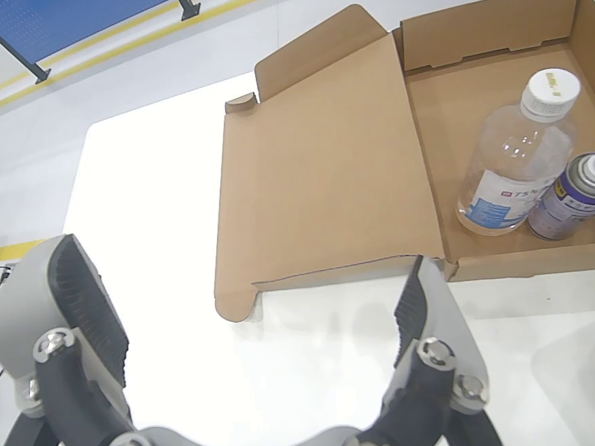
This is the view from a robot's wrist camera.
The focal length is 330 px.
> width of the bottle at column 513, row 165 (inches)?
2.4 inches
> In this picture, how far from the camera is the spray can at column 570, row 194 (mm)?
253 millimeters
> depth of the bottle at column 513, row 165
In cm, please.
23.6 centimeters
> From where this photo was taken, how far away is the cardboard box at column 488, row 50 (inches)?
15.7 inches
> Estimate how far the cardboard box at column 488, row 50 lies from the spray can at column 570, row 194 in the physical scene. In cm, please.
25.7 centimeters
